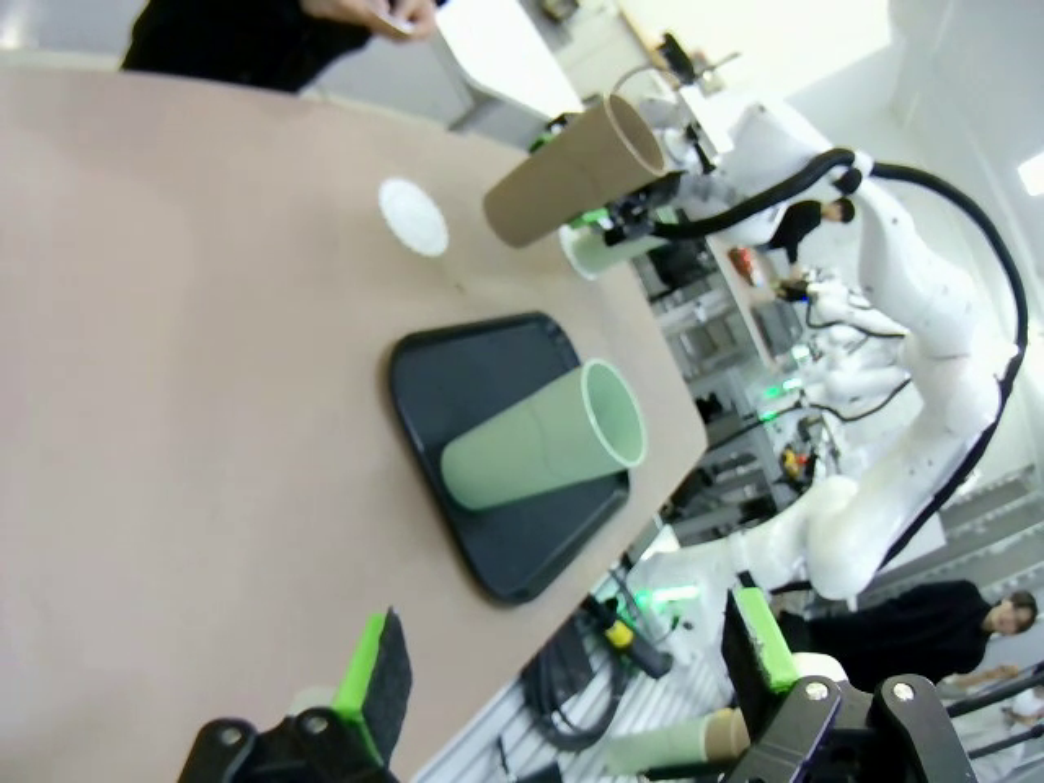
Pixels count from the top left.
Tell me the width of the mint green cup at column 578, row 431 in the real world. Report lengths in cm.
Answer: 7.2 centimetres.
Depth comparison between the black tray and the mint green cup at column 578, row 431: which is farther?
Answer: The black tray.
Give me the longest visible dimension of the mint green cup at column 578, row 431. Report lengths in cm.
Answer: 17.2 centimetres.
